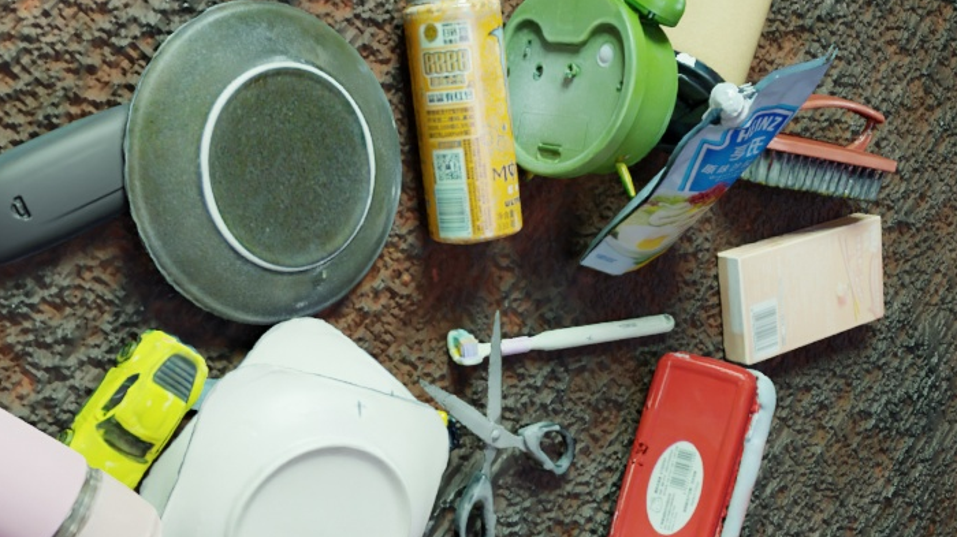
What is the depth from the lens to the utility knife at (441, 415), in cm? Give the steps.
Edge pixels: (199, 395), (454, 427)
True size across the view ≈ 15.5 cm
Size in pixels = √((454 - 199)² + (427 - 395)²) = 257 px
Focal length ≈ 1250 px
Depth = focal length · true size / size in pixels = 1250 · 15.5 / 257 = 75.4 cm
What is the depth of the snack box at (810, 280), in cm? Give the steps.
Edge pixels: (721, 313), (882, 267)
True size across the view ≈ 13.0 cm
Size in pixels = √((882 - 721)² + (313 - 267)²) = 167 px
Depth = focal length · true size / size in pixels = 1250 · 13.0 / 167 = 97.3 cm
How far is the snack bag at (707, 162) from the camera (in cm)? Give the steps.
Edge pixels: (790, 66), (607, 274)
True size across the view ≈ 17.5 cm
Size in pixels = √((790 - 607)² + (274 - 66)²) = 277 px
Depth = focal length · true size / size in pixels = 1250 · 17.5 / 277 = 79.0 cm
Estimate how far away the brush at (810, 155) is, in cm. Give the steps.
Edge pixels: (765, 147), (896, 169)
True size across the view ≈ 9.7 cm
Size in pixels = √((896 - 765)² + (169 - 147)²) = 133 px
Depth = focal length · true size / size in pixels = 1250 · 9.7 / 133 = 91.2 cm
